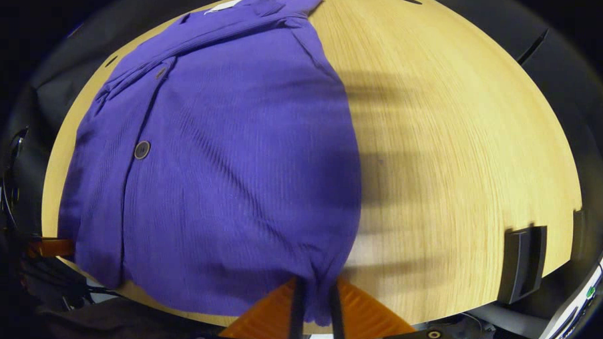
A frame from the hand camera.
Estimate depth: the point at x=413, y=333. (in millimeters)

around 52 mm

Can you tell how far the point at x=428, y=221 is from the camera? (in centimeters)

around 13.0 cm

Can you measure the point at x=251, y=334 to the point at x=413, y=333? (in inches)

around 2.8 in

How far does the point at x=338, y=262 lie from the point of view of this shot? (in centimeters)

around 12.6 cm

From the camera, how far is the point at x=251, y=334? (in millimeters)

around 65 mm

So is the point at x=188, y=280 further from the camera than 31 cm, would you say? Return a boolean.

false

